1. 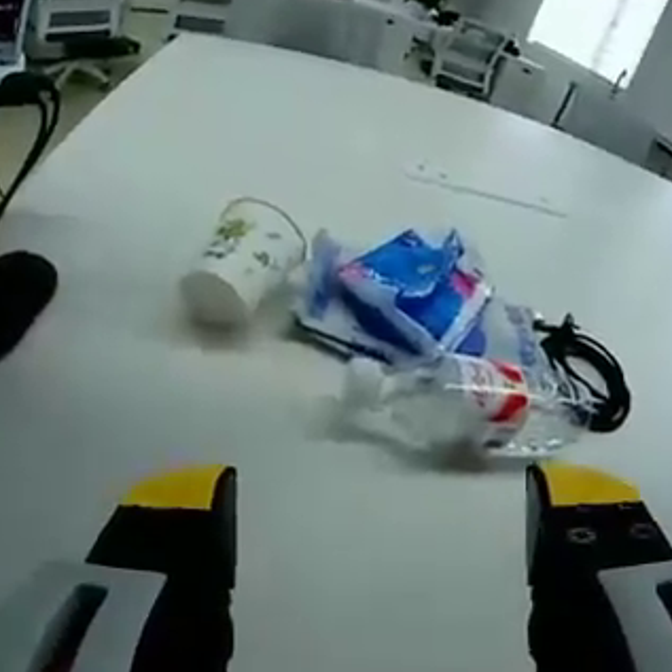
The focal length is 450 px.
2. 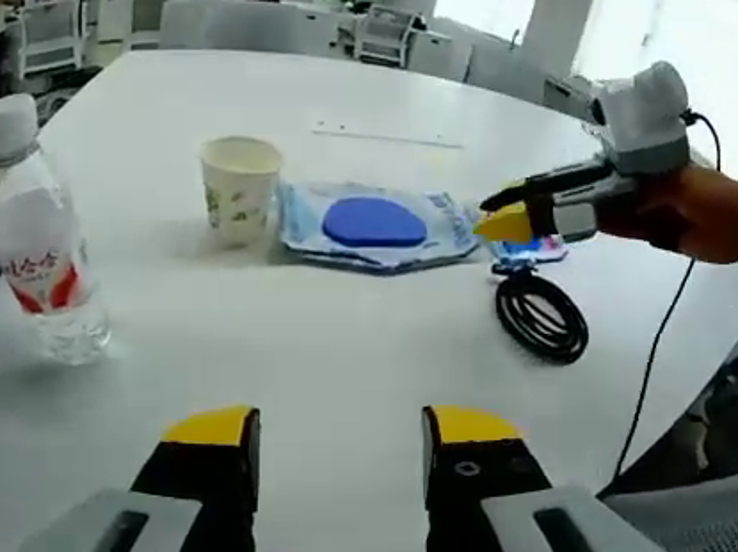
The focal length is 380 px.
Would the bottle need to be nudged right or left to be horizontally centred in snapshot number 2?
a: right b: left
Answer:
a
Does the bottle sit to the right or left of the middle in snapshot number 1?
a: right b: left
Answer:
a
